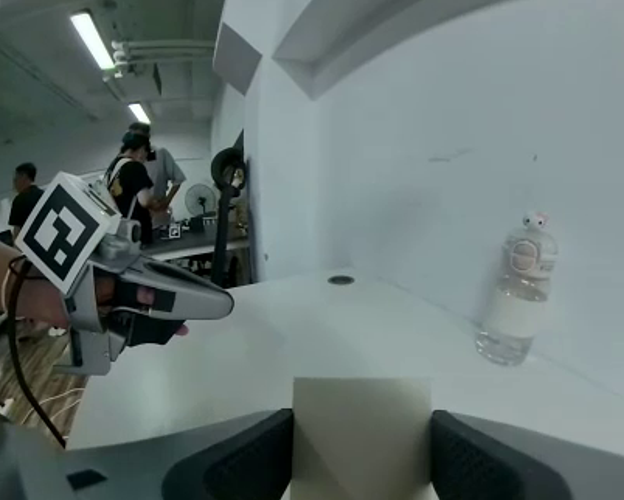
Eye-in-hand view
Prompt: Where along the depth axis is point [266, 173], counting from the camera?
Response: 80.1 cm

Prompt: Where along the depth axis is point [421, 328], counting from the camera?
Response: 33.2 cm

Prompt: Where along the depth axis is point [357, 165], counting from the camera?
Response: 59.9 cm

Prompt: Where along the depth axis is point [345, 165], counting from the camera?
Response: 65.0 cm

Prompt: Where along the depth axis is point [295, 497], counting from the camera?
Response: 6.3 cm

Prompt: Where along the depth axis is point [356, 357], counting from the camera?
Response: 28.1 cm

